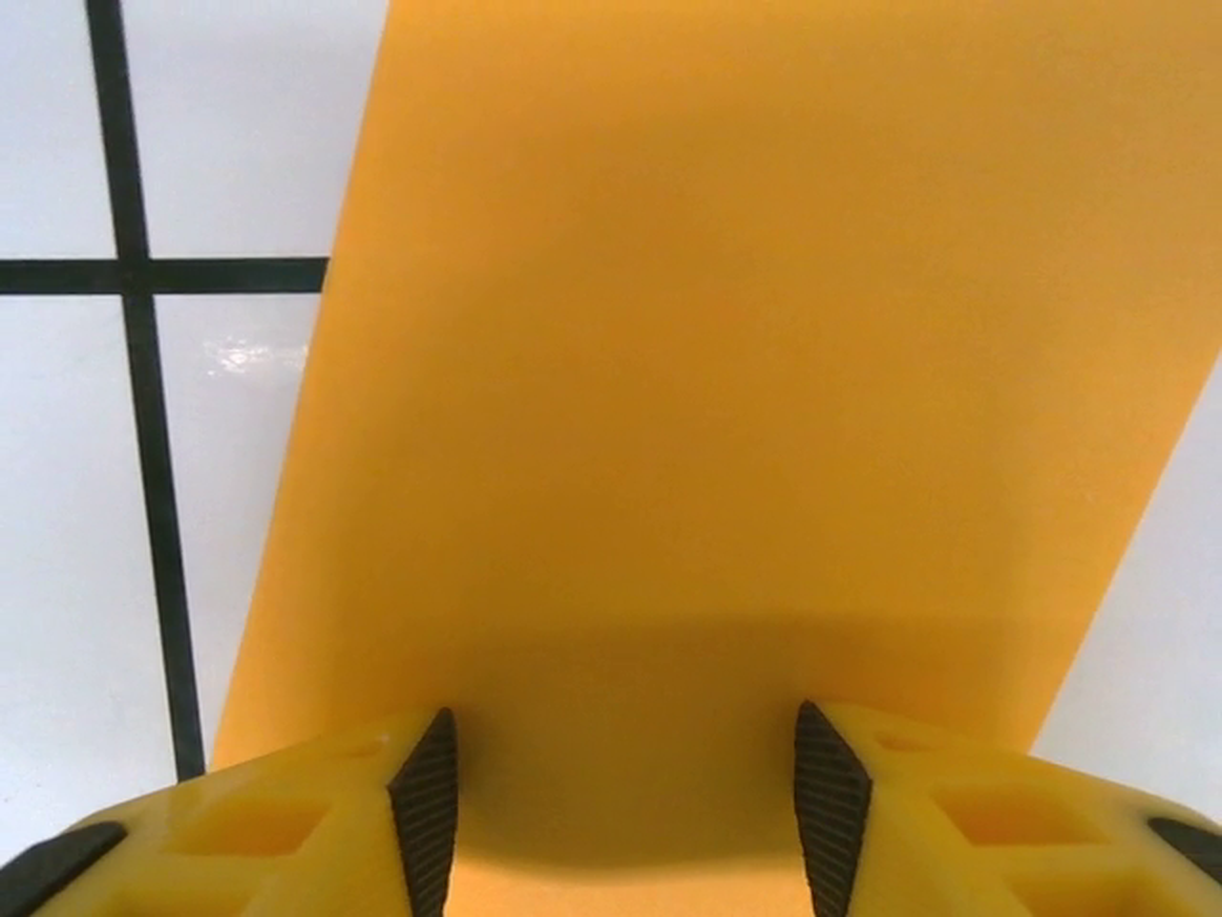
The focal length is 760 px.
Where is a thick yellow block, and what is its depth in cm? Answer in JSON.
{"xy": [766, 342], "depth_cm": 8.2}
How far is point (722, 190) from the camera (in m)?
0.08
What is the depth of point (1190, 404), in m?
0.08
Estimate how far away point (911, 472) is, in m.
0.08
